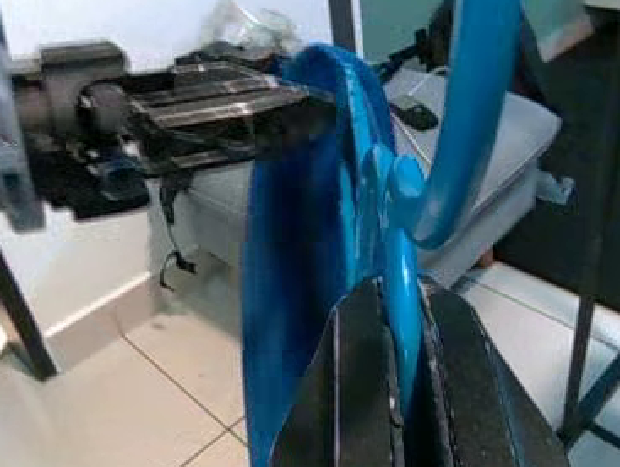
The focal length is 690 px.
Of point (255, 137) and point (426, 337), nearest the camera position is point (426, 337).
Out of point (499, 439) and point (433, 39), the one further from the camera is point (433, 39).
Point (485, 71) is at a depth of 6.4 centimetres.
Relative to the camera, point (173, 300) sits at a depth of 129.0 centimetres.
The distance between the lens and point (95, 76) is 22.1 centimetres.
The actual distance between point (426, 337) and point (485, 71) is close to 3.3 centimetres.
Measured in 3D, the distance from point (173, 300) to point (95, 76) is 109.9 centimetres.
